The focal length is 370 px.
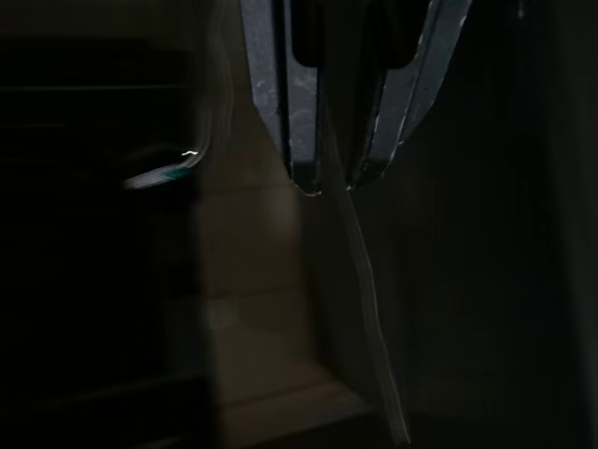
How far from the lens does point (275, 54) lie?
68mm

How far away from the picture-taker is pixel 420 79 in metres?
0.073

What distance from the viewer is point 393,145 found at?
8.5 centimetres

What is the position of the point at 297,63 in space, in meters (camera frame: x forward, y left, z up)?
(0.070, 0.000, 0.032)

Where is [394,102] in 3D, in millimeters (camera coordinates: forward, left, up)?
(75, -20, 26)

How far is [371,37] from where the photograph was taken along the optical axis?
0.074 metres

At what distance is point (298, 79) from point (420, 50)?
0.077 feet

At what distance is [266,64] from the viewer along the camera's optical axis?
0.069m

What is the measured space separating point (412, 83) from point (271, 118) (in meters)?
0.029

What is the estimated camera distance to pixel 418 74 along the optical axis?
0.072 meters

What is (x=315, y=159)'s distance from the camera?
0.291 ft

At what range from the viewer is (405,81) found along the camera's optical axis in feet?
0.236

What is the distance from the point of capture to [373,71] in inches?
2.96

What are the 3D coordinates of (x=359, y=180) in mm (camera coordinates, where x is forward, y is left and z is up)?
(97, -17, 14)

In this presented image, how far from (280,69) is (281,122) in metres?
0.010
